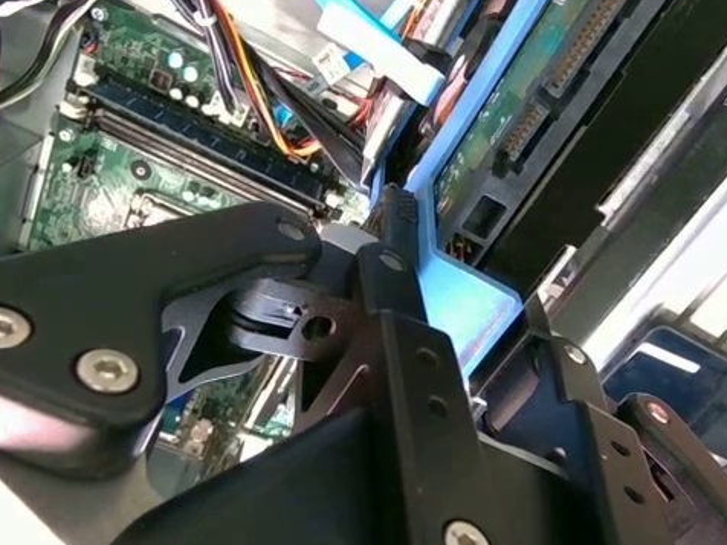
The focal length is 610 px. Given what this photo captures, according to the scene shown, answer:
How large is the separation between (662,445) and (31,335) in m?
0.101

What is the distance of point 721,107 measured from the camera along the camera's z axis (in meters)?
0.179

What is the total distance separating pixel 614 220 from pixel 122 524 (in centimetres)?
18.5

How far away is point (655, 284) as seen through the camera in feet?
1.340

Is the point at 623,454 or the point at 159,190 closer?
the point at 623,454

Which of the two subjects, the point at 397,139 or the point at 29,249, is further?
the point at 29,249

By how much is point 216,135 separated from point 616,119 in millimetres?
259

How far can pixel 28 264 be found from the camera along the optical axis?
0.252ft

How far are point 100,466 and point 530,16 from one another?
0.391 feet

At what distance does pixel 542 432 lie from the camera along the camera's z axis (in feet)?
0.342

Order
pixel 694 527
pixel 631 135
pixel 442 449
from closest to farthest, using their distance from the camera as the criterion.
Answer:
1. pixel 442 449
2. pixel 694 527
3. pixel 631 135

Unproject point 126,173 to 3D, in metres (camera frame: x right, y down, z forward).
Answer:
(-0.140, -0.059, 0.369)

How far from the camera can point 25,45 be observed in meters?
0.342

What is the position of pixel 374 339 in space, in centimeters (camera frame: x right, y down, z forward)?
(0.2, 1.0, 8.9)

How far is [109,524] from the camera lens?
64mm

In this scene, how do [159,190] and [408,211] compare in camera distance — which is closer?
[408,211]

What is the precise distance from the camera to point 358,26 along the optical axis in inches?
5.97

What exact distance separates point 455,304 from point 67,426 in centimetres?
8.4

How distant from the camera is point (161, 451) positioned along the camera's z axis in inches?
16.48

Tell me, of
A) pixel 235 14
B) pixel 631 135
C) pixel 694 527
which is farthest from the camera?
pixel 235 14

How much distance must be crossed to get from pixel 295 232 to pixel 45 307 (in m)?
0.046

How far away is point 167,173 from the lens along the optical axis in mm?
367

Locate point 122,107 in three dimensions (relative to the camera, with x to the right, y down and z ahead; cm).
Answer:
(-12.4, -8.5, 32.2)
